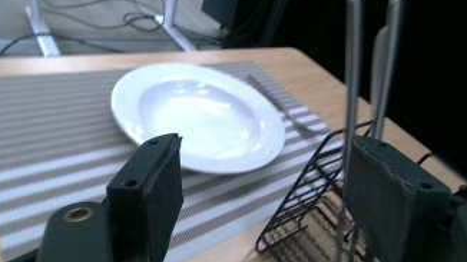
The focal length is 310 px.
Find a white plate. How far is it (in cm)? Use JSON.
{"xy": [199, 115], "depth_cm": 41.4}
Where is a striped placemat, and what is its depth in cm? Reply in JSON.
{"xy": [33, 146], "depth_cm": 30.5}
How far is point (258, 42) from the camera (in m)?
1.905
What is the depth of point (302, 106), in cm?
53.7
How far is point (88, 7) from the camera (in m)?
1.998
